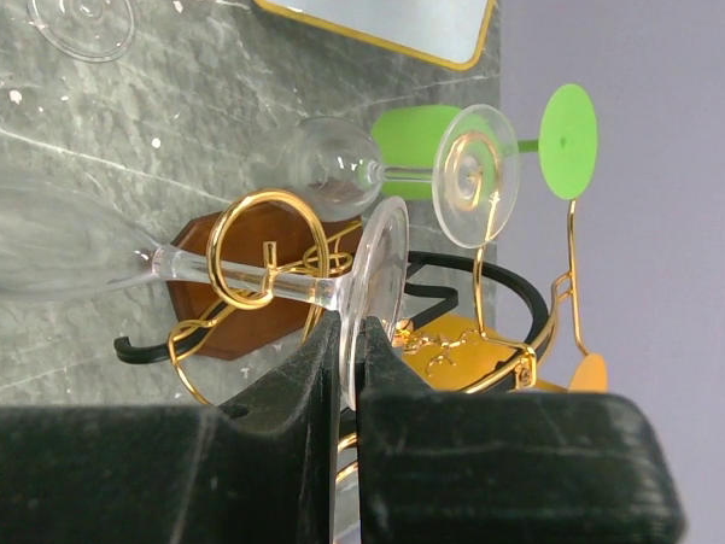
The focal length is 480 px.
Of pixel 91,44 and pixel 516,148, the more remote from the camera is pixel 91,44.
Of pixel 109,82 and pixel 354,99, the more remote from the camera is pixel 354,99.
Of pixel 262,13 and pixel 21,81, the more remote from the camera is pixel 262,13.
